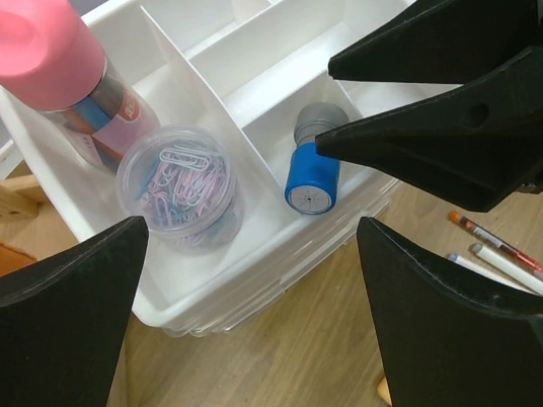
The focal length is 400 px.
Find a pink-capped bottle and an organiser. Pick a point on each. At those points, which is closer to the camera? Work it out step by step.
Pink-capped bottle: pixel (25, 35), depth ≈ 14.4 cm
Organiser: pixel (226, 39), depth ≈ 23.7 cm
Comparison: 14.4 < 23.7
Closer to the camera: pink-capped bottle
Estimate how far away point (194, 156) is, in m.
0.216
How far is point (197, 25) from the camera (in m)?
0.274
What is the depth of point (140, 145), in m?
0.210
